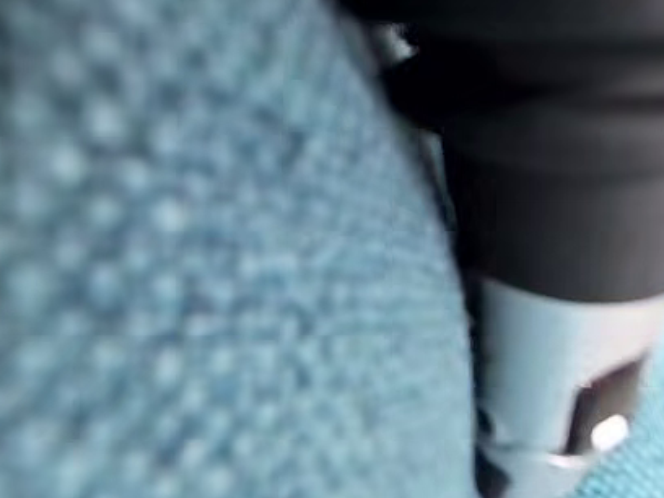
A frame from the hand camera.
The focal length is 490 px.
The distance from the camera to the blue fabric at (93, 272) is three centimetres.
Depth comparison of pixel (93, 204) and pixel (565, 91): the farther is pixel (565, 91).
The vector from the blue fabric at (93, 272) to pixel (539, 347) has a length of six centimetres.
